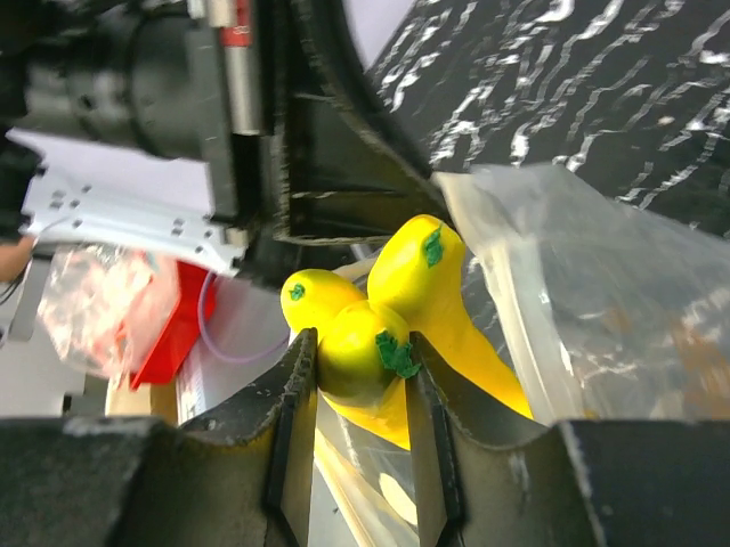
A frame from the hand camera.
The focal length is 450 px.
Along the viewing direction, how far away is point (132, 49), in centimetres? It's about 16.2 cm away.
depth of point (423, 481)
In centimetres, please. 9.7 cm, roughly.
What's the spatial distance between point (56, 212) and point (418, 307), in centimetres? Straight line: 39.9 cm.
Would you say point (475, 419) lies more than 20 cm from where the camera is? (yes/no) No.
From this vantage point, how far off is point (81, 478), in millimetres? Somewhere near 31 mm.
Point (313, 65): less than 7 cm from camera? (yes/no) No.
